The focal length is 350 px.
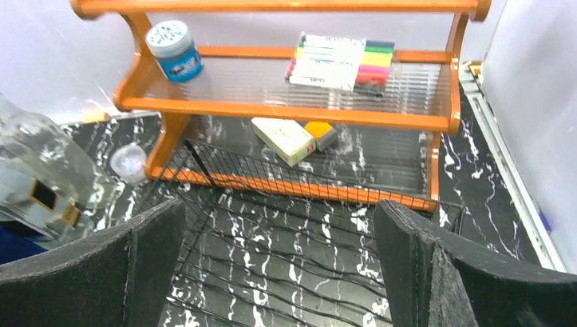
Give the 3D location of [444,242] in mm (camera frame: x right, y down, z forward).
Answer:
(42, 21, 92)

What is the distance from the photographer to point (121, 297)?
0.095 meters

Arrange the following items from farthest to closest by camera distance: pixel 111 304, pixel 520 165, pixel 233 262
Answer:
pixel 520 165 → pixel 233 262 → pixel 111 304

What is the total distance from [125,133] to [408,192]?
22.38 inches

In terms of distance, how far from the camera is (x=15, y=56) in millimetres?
663

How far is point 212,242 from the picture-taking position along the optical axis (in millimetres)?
554

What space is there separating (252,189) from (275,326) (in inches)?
8.53

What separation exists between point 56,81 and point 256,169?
0.458m

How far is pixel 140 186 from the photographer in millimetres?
640

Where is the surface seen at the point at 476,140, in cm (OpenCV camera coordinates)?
(32.6, -4.0, 58.8)

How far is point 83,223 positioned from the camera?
0.583 m

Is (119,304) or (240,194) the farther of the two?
(240,194)

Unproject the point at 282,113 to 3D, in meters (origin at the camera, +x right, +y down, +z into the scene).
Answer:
(-0.007, -0.069, 0.477)

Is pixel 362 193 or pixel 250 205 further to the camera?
pixel 250 205

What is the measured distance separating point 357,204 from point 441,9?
0.305 m

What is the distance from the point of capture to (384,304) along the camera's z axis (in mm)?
463

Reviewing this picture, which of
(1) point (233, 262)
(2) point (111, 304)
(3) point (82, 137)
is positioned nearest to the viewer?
(2) point (111, 304)

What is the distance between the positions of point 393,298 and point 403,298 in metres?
0.013

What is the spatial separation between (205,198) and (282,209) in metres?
0.140

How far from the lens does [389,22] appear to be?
24.02 inches

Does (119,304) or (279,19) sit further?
(279,19)

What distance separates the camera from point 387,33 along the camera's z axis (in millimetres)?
623

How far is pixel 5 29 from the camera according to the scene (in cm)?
62.0
